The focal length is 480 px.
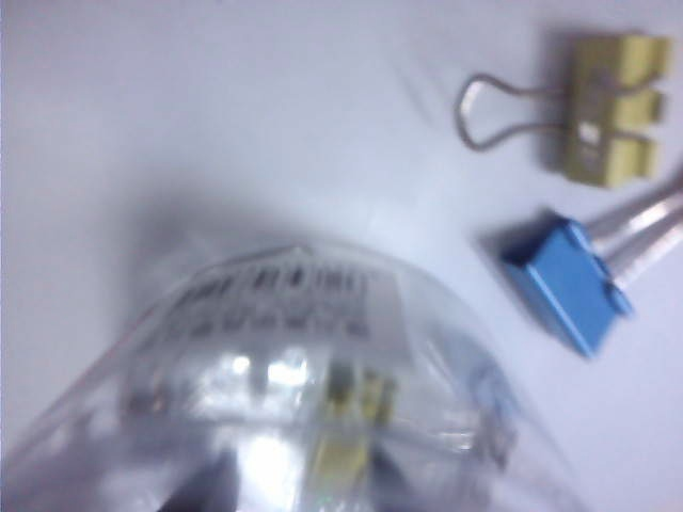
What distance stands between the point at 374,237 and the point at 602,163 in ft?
0.146

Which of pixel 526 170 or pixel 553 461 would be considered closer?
pixel 526 170

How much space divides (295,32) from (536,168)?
53 millimetres

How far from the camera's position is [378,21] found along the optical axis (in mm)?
88

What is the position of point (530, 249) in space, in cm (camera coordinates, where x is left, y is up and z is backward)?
(-3.6, 0.2, -9.8)

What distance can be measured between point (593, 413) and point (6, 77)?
0.476ft

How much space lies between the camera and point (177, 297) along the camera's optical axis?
0.106 meters

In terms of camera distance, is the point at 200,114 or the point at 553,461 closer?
the point at 200,114

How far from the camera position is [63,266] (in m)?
0.105

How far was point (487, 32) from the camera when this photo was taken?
88 mm

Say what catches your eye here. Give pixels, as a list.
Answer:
- round transparent plastic box (308, 395)

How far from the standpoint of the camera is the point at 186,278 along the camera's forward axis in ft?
0.347

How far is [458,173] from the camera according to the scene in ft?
0.318

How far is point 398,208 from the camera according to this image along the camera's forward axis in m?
0.100

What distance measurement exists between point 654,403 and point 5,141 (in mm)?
153

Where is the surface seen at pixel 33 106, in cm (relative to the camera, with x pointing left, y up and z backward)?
(6.1, 2.9, -9.4)

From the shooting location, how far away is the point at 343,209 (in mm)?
100
